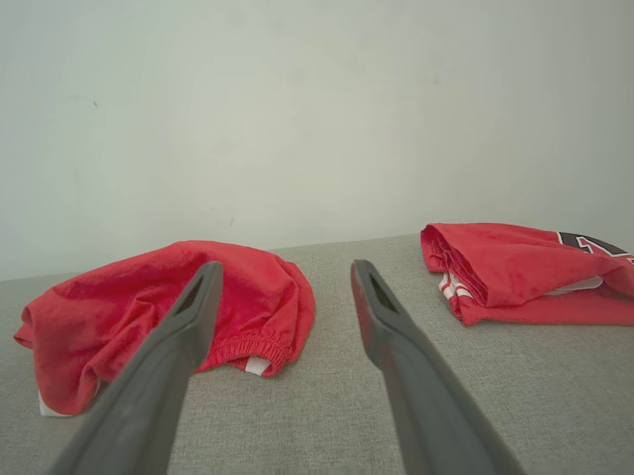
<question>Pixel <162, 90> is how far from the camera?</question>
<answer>525 millimetres</answer>
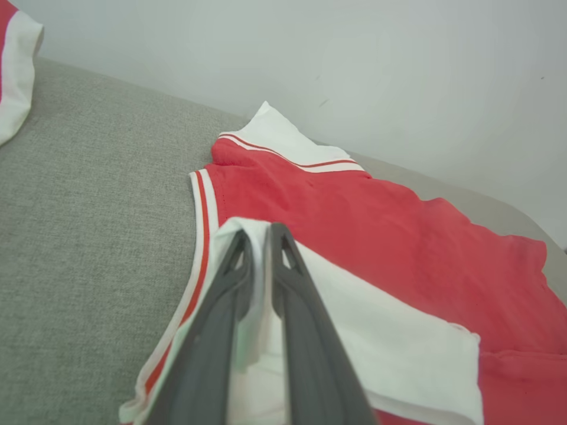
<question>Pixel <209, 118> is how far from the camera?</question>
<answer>296 millimetres</answer>
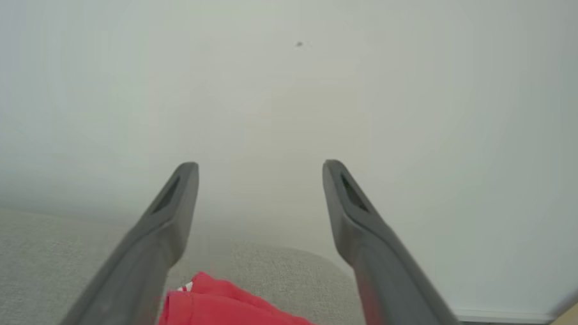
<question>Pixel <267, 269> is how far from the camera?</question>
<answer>338 millimetres</answer>
